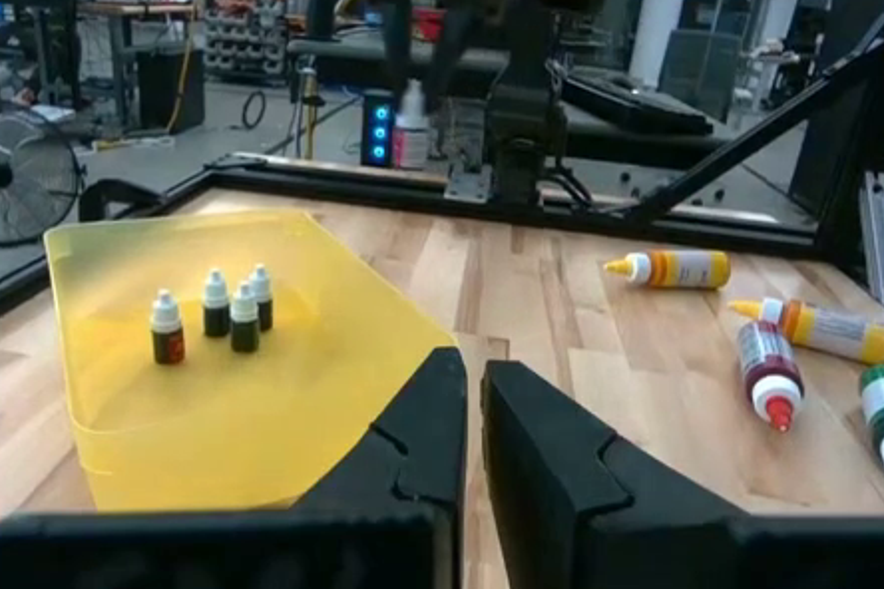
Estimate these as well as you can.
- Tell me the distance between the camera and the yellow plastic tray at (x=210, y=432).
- Approx. 30.4cm
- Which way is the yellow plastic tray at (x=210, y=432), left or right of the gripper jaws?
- Left
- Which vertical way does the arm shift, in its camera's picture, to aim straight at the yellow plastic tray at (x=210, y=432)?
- Down
